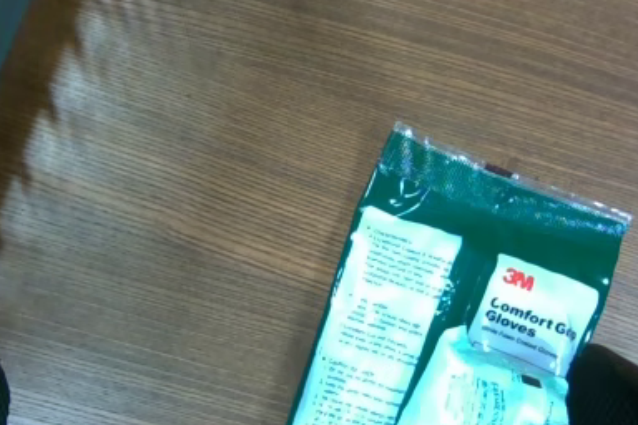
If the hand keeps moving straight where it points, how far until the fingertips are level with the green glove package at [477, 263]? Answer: about 15.8 centimeters
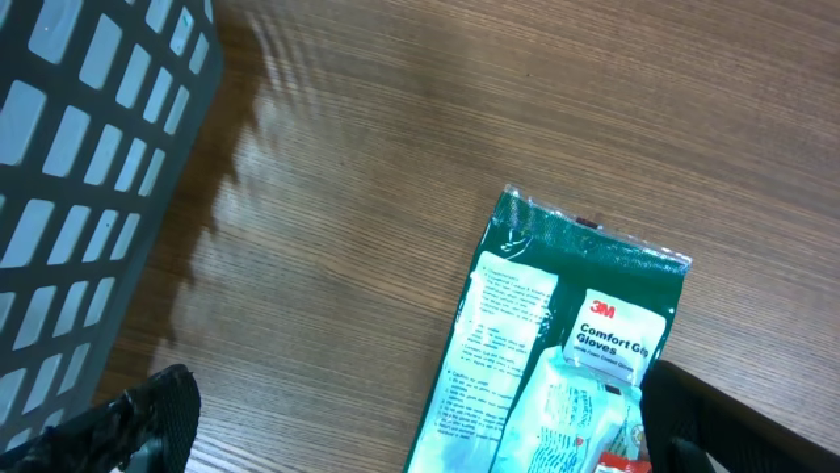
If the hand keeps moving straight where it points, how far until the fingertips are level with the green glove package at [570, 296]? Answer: about 15.8 centimeters
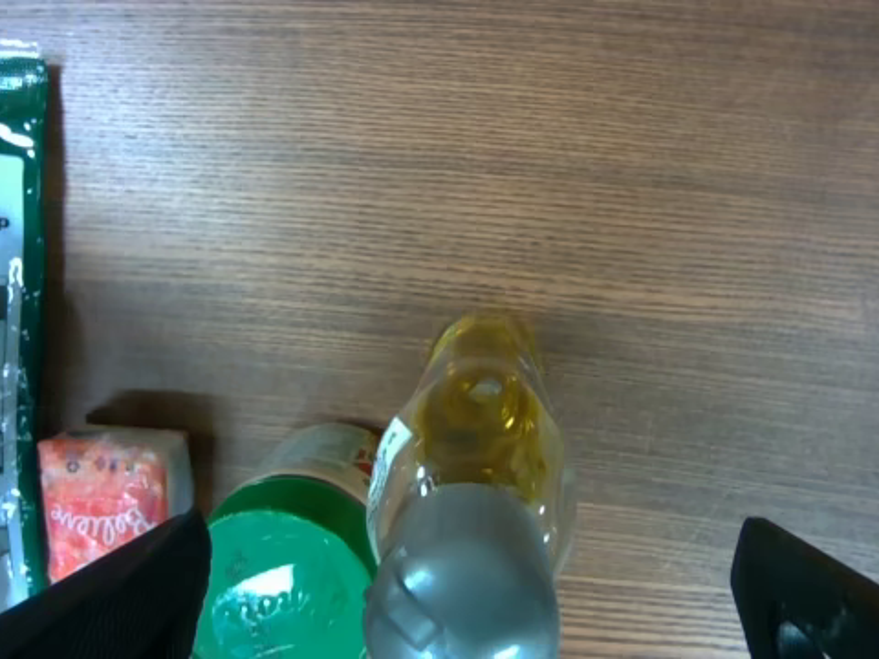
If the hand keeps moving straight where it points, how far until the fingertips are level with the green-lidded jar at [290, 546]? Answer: about 6.1 centimeters
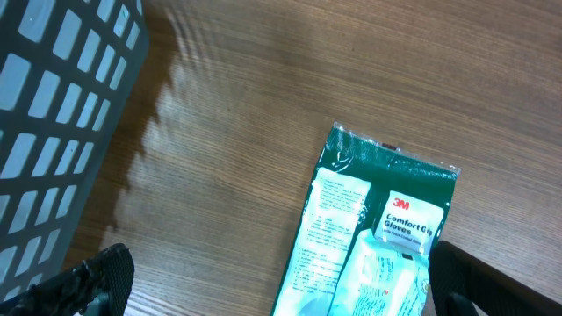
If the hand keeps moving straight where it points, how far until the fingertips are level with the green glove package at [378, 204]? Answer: about 15.4 centimeters
